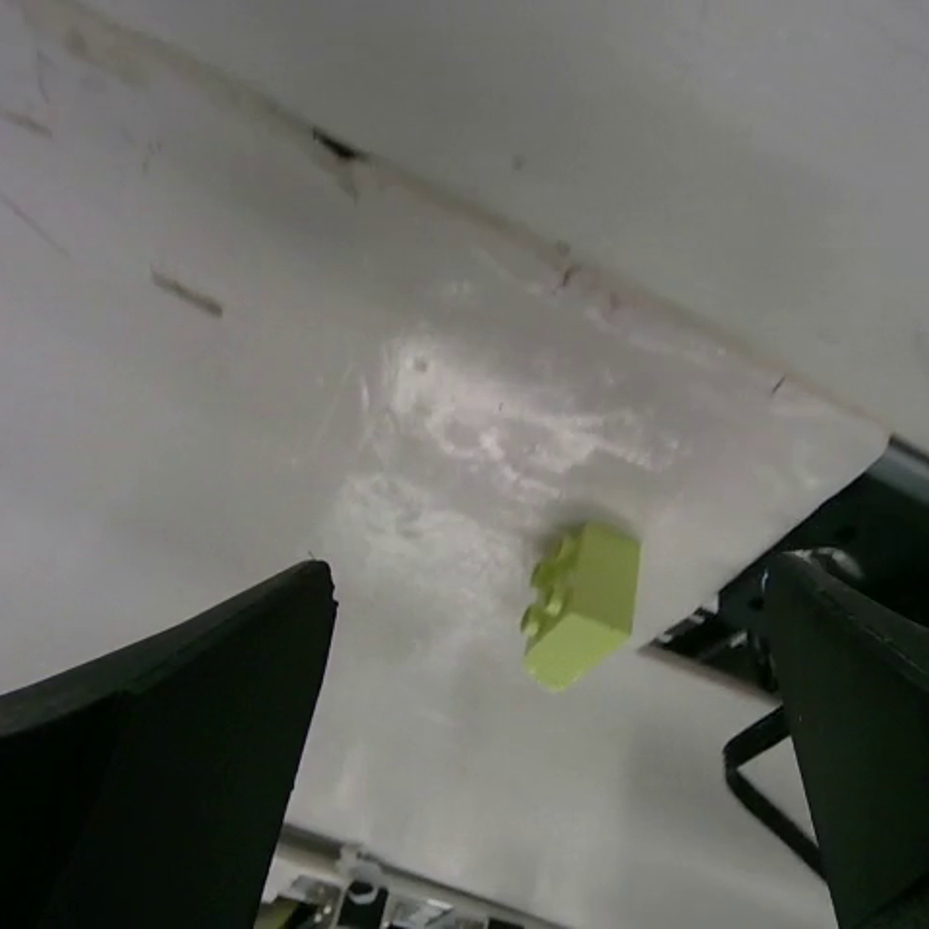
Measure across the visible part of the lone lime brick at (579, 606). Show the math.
Actual span ≈ 5.3 cm
Opposite edges: (567, 686), (592, 521)
Apparent span = √((592 − 567)² + (686 − 521)²) = 167 px
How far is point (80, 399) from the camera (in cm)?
22.3
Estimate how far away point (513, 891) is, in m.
0.51
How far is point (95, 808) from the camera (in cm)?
7.5
